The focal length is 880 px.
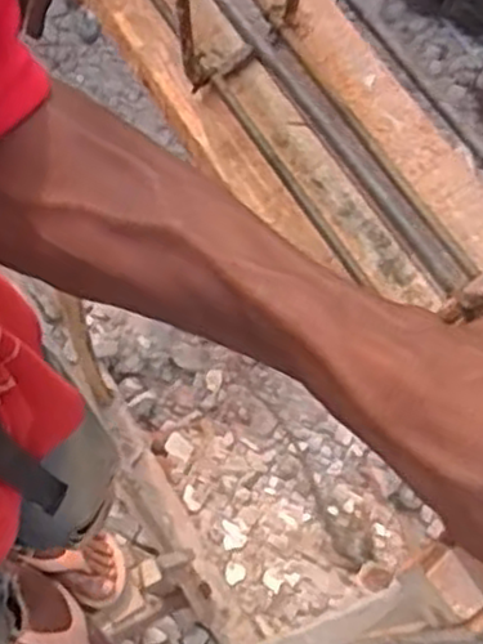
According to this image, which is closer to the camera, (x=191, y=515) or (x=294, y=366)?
(x=294, y=366)

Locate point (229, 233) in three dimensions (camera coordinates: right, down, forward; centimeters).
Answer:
(-0.5, -3.4, 33.9)

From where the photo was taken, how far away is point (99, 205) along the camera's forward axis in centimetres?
34.2

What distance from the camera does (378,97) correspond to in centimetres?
49.2

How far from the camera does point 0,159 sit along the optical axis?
1.128ft

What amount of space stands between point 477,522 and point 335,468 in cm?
261.0

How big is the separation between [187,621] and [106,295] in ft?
7.96

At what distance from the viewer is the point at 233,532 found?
278.4 centimetres

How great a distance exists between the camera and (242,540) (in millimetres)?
2767

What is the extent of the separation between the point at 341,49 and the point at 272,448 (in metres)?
2.44

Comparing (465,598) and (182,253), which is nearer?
(182,253)

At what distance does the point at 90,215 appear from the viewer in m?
0.34

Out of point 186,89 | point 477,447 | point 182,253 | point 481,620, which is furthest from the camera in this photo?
point 186,89

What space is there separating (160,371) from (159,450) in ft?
0.84

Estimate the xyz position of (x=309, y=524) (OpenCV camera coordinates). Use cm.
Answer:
(20.7, 62.8, 281.6)

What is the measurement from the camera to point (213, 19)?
50.9cm

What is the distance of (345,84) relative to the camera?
1.619 feet

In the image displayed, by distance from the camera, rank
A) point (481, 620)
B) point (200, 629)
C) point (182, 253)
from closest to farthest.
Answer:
point (182, 253) < point (481, 620) < point (200, 629)

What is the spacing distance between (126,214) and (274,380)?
2648 mm

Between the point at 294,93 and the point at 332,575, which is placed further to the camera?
the point at 332,575

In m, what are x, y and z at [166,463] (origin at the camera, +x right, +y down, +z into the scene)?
(-0.244, 0.455, 2.867)

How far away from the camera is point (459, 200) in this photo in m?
0.48

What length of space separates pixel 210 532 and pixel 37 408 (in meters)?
2.29
